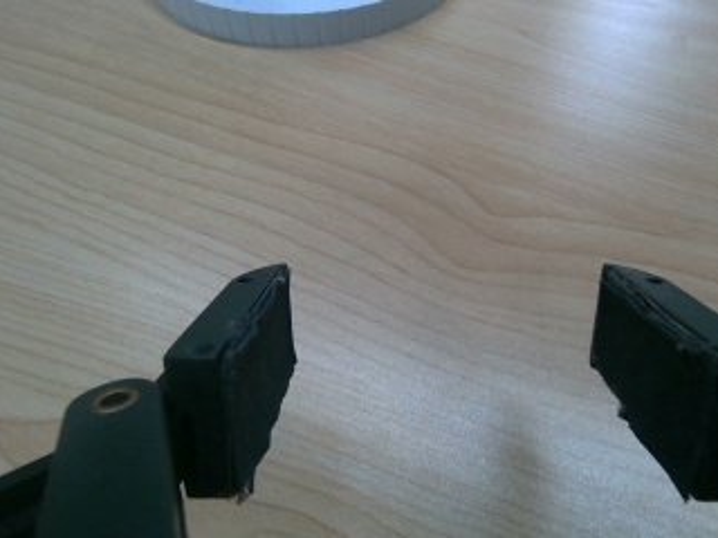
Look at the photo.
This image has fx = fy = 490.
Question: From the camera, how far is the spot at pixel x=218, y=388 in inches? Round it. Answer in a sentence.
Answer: From where the picture was taken, the spot at pixel x=218, y=388 is about 3 inches away.

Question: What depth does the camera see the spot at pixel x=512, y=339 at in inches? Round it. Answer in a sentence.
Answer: The spot at pixel x=512, y=339 appears at a camera distance of 6 inches.

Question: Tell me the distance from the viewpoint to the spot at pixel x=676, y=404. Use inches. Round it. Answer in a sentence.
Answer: The z-distance from the camera to the spot at pixel x=676, y=404 is 3 inches.

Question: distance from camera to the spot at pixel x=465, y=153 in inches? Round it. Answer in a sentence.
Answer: Looking through the camera, the spot at pixel x=465, y=153 is about 7 inches away.

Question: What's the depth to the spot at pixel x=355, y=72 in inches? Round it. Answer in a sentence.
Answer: From where the picture was taken, the spot at pixel x=355, y=72 is about 8 inches away.

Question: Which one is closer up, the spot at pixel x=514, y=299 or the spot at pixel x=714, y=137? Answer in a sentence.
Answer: Between the spot at pixel x=514, y=299 and the spot at pixel x=714, y=137, the one closer to the camera is the spot at pixel x=514, y=299.

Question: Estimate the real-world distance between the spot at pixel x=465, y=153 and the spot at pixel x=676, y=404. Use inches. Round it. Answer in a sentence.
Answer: The real-world distance between the spot at pixel x=465, y=153 and the spot at pixel x=676, y=404 is approximately 5 inches.

